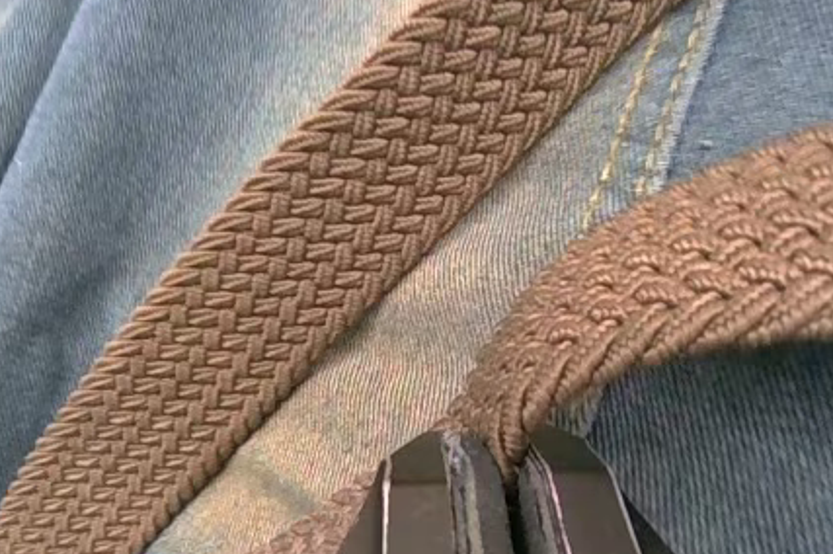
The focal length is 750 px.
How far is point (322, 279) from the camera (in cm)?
13.2
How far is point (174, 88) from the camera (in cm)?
15.6
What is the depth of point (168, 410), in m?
0.14
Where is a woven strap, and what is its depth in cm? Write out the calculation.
Location: (357, 192)
Edge pixels: (249, 180), (372, 305)
Size in the image = √((372 - 249)² + (305 - 180)²) = 175 px
Actual size ≈ 3.0 cm
Distance = focal length · actual size / size in the image = 750 · 3.0 / 175 = 12.9 cm
